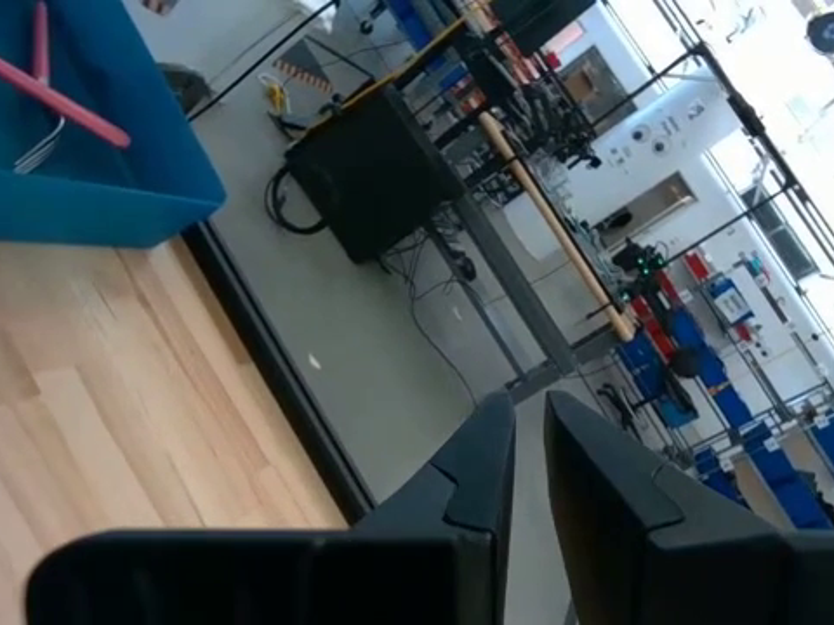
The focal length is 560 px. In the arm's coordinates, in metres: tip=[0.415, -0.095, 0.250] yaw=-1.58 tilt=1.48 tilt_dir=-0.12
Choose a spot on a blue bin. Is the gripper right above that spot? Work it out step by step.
Blue bin: pixel (108, 197)
Where the gripper would land: below the picture
Offset right in the picture: about -0.126 m
Offset up in the picture: about 0.233 m
Picture right, in the arm's axes = (cos(yaw), sin(yaw)) = (cos(-1.58), sin(-1.58)) = (-0.009, -1.000)
Picture up, in the arm's axes = (-sin(yaw), cos(yaw)) = (1.000, -0.009)
Move = offset right * picture right + offset up * picture up = -0.126 * (-0.009, -1.000) + 0.233 * (1.000, -0.009) = (0.234, 0.124) m
Goal = tip + move = (0.415, -0.095) + (0.234, 0.124) = (0.649, 0.029) m
Distance to move = sqrt(0.234^2 + 0.124^2) = 0.265 m
Lined up (within 0.02 m)? 0.265 >= 0.02, so no
